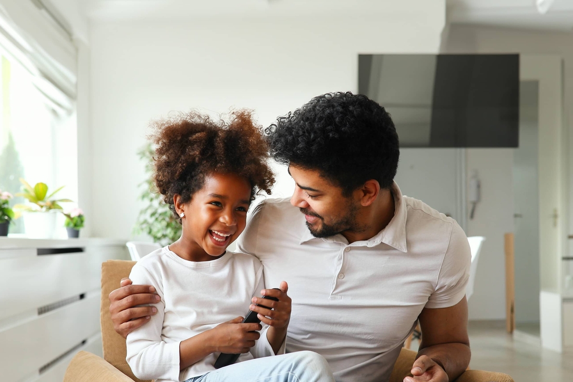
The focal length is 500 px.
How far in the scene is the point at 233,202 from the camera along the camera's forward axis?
1.36m

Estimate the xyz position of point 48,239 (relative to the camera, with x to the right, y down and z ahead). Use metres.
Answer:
(-1.19, 0.24, 2.49)

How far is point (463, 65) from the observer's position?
4.24m

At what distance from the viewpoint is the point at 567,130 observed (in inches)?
172

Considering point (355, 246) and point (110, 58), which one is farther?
point (110, 58)

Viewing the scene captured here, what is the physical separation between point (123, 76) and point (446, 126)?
282cm

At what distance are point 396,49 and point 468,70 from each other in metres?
0.64

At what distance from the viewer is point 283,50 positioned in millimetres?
4438

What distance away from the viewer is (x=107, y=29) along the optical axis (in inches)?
173

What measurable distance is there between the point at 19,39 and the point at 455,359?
2.92m

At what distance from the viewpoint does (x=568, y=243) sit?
4.28 metres

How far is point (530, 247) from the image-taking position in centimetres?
425

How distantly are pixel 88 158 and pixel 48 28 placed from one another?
123 cm

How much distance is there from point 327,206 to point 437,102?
10.4 feet

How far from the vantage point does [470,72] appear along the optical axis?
167 inches

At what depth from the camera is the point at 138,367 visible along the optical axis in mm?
1199

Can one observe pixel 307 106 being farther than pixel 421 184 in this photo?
No

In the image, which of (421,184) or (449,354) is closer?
(449,354)

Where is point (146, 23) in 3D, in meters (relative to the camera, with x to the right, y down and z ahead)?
(-1.24, -1.47, 4.41)

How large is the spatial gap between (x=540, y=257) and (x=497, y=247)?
47 centimetres

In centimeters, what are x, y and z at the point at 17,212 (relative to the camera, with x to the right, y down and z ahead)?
(-140, 11, 261)
